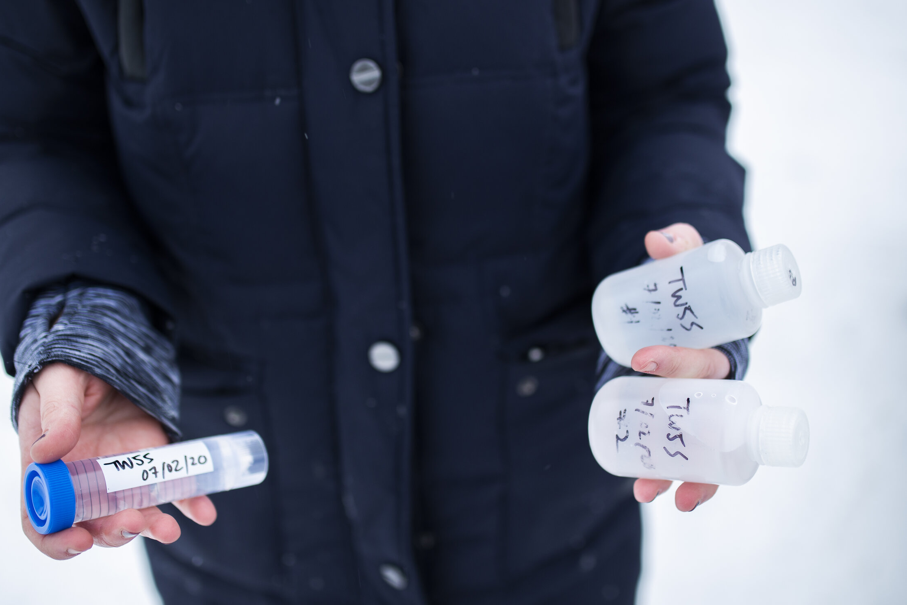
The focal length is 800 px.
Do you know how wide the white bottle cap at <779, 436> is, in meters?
0.029

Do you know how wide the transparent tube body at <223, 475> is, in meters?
0.028

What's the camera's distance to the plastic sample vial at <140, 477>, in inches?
14.8

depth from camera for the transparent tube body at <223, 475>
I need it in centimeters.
42.0

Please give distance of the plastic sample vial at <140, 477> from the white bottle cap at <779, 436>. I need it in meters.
0.291

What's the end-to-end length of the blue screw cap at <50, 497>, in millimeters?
29

